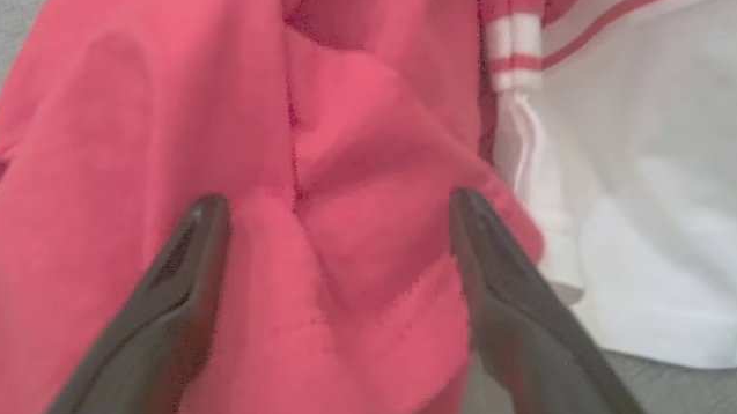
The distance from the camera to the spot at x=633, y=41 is 15.6 cm.
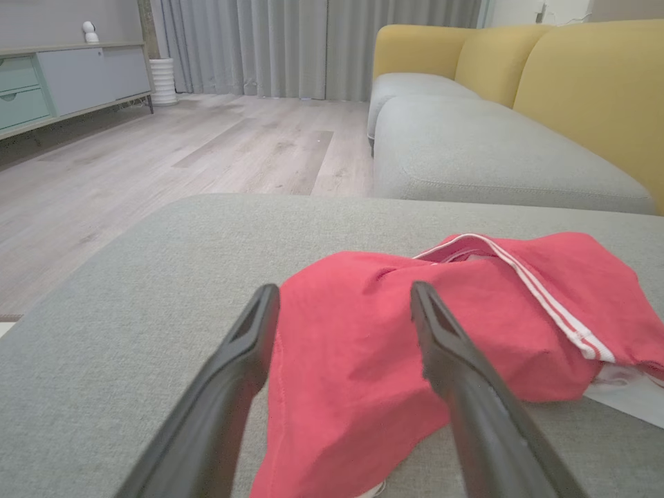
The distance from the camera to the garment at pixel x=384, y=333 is 18.0 cm.
